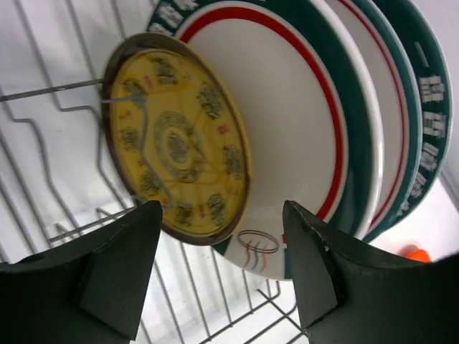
Suppose the image is mirrored so that its left and right trade places. Is the rack seen at (x=62, y=190) then on the right or left side? -> Right.
Would a person facing the camera need to reach to their left to get the rack seen at (x=62, y=190)? -> No.
